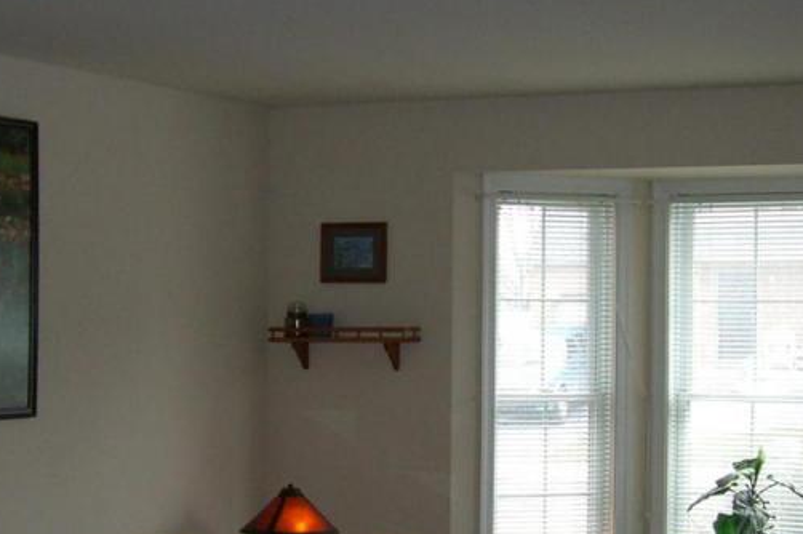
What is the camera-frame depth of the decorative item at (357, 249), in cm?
708.1
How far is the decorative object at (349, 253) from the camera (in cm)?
708.1
